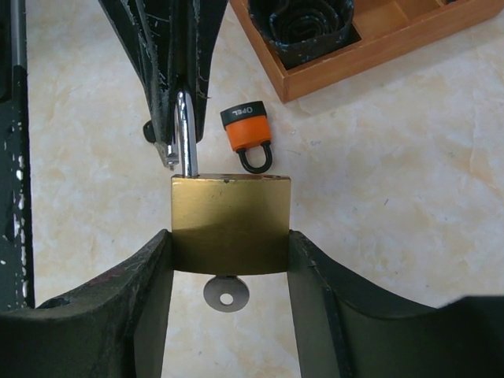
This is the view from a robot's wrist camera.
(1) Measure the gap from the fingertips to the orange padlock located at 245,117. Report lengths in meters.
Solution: 0.216 m.
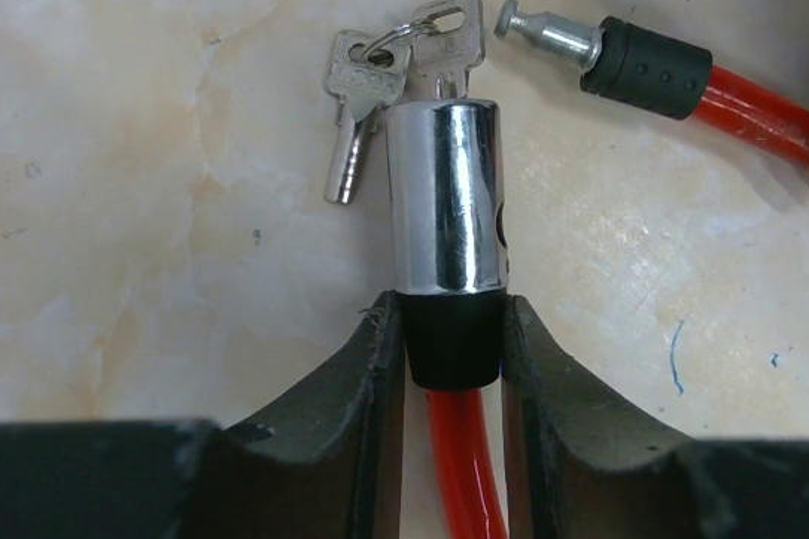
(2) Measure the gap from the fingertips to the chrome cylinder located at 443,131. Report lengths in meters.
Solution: 0.043 m.
